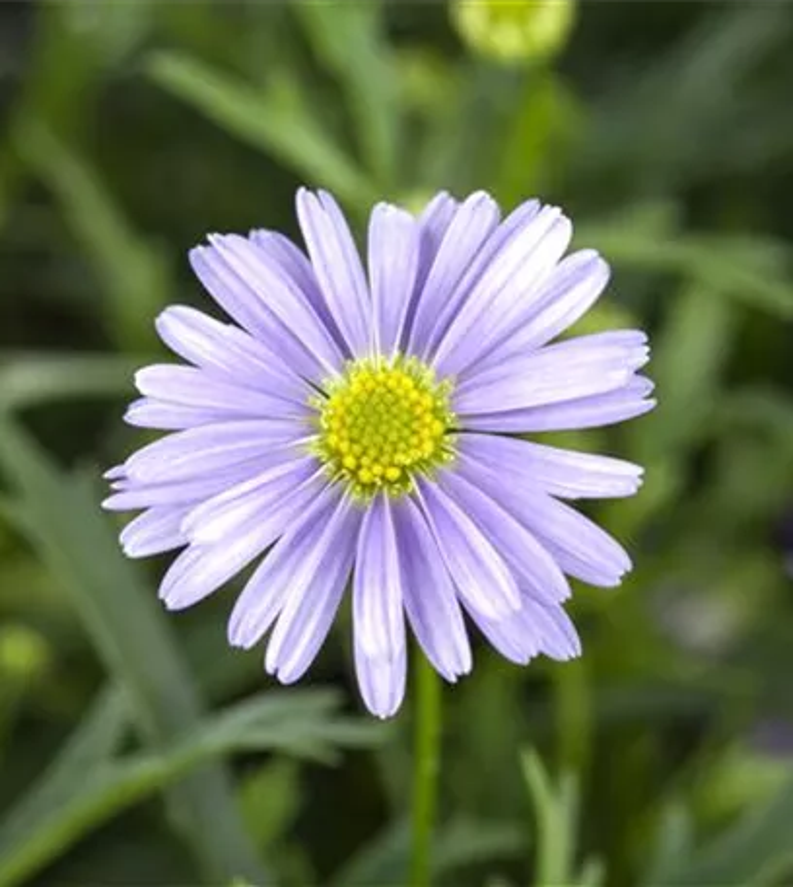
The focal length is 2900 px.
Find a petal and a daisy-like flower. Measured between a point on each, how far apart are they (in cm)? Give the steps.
Petal: pixel (379, 611), depth ~ 15.4 cm
Daisy-like flower: pixel (385, 436), depth ~ 16.3 cm
Offset in the image plane ~ 0.9 cm
Depth offset = 16.3 - 15.4 = 0.9 cm
Total distance = sqrt(offset in the image plane**2 + depth offset**2) = sqrt(0.9**2 + 0.9**2) = 1.3 cm
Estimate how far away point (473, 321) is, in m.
0.161
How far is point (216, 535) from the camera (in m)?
0.154
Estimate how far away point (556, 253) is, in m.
0.158
